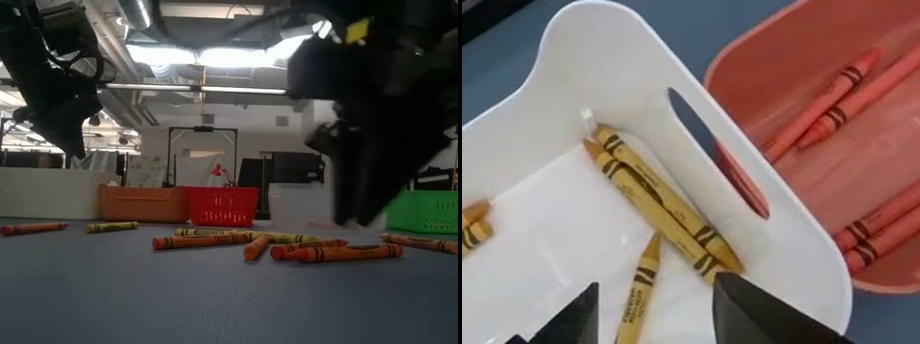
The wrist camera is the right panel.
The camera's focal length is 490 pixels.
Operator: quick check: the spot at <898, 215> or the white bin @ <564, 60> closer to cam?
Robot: white bin @ <564, 60>
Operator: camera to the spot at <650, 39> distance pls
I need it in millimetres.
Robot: 166
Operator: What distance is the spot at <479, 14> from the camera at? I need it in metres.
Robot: 0.254
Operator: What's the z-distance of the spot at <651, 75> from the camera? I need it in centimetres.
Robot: 18.0
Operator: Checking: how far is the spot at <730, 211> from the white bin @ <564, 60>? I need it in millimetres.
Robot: 86
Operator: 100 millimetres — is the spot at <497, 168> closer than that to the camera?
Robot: nope
